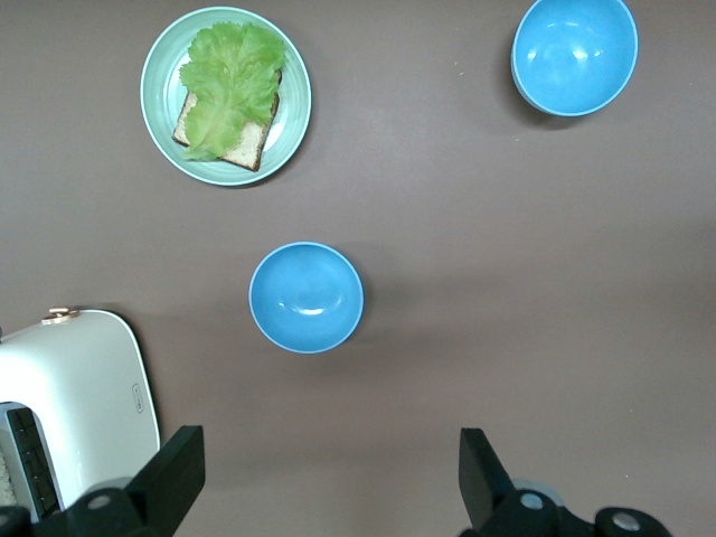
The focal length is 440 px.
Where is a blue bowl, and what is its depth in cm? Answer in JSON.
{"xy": [304, 290], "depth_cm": 55.0}
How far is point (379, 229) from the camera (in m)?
0.55
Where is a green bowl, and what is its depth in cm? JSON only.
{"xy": [162, 92], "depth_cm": 51.2}
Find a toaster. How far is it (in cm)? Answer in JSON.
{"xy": [78, 416], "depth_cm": 43.8}
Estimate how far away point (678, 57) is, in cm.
51.2
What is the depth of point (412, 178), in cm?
53.9
